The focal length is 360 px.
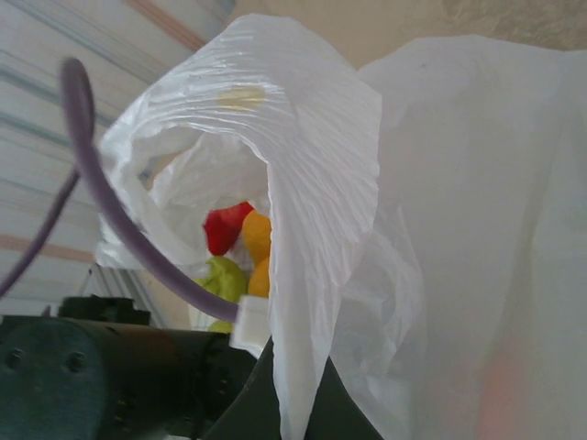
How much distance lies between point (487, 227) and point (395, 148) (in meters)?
0.10

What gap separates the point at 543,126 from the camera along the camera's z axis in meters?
0.27

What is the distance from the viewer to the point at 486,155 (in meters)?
0.29

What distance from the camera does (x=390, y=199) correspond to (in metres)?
0.32

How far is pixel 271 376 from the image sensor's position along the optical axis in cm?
7.4

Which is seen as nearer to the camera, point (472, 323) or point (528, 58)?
point (472, 323)

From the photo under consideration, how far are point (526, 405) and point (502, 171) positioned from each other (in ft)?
0.55

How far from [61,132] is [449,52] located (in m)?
0.67

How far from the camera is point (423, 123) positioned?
1.044 feet

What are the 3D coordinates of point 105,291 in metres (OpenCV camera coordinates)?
(-0.375, 0.150, 0.726)

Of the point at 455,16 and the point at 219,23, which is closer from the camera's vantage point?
the point at 455,16

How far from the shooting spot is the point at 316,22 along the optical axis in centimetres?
51.7

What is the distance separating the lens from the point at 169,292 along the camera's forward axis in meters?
0.57

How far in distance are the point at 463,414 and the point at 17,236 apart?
81.0cm

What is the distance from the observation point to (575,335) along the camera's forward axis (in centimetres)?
23.9

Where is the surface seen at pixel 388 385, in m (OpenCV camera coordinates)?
(0.074, 0.129, 0.275)

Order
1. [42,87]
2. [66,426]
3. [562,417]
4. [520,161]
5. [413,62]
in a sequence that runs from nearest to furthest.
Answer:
1. [66,426]
2. [562,417]
3. [520,161]
4. [413,62]
5. [42,87]
